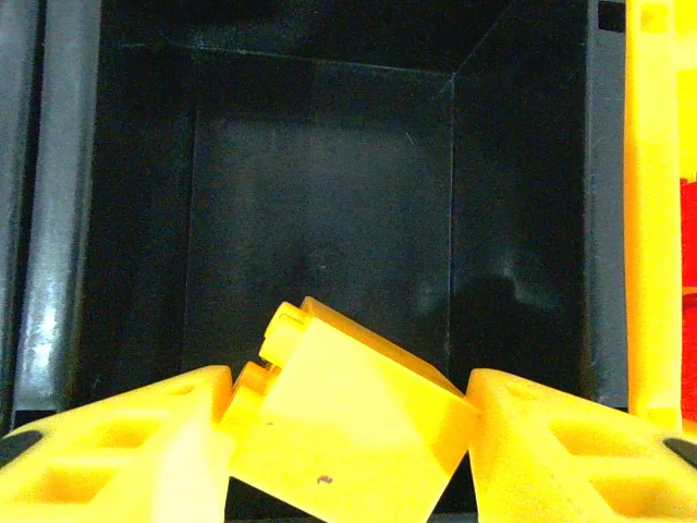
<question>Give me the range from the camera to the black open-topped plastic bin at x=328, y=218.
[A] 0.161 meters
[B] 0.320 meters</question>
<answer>A</answer>
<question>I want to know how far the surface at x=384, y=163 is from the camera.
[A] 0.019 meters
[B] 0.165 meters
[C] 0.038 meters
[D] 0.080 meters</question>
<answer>B</answer>
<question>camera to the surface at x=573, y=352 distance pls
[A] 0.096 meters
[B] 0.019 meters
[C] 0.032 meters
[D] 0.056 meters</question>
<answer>A</answer>
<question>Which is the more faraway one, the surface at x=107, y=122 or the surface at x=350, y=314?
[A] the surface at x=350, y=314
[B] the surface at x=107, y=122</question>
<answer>A</answer>
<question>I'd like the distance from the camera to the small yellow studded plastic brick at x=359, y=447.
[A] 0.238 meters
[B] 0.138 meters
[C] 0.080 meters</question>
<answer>C</answer>
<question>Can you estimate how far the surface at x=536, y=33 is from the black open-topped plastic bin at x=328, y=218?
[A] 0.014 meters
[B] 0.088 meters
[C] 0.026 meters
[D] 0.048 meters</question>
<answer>B</answer>
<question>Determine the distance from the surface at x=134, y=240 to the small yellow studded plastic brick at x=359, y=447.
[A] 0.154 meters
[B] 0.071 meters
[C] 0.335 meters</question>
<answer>B</answer>
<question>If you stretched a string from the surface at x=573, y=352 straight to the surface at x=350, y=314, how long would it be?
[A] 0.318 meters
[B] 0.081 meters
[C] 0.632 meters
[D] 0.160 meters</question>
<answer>B</answer>
